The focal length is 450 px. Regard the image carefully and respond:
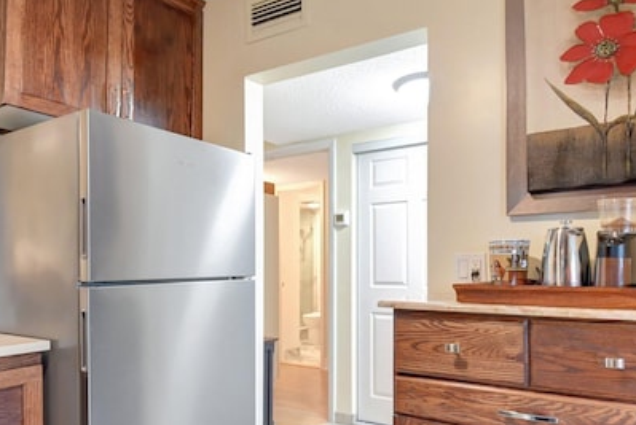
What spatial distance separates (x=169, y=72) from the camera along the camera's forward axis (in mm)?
2342

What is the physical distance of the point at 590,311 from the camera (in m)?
0.98

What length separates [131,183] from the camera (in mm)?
1637

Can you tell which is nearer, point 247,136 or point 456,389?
point 456,389

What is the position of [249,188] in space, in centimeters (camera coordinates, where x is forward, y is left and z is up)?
(210, 30, 10)

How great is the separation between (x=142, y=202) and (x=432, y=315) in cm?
107

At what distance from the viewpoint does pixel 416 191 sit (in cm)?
322

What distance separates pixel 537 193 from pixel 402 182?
1861 mm

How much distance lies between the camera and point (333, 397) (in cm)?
338

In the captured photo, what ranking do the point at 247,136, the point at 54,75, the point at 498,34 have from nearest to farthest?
the point at 498,34
the point at 54,75
the point at 247,136

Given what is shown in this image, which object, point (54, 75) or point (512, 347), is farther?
point (54, 75)

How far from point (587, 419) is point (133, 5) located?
234 centimetres

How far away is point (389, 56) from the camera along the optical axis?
91.5 inches

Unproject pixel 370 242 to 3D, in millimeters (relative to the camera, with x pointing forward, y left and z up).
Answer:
(3390, -409, -237)

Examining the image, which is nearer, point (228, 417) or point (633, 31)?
point (633, 31)

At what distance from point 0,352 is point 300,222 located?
16.5ft

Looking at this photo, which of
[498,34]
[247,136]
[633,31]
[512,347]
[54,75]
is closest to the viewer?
[512,347]

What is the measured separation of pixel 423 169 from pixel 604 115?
188cm

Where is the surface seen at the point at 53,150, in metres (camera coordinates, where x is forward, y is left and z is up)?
(1.65, 0.88, 0.20)

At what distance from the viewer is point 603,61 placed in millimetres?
1343

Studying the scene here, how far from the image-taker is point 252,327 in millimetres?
2017

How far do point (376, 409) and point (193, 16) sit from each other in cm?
276

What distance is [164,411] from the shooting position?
1.64 m
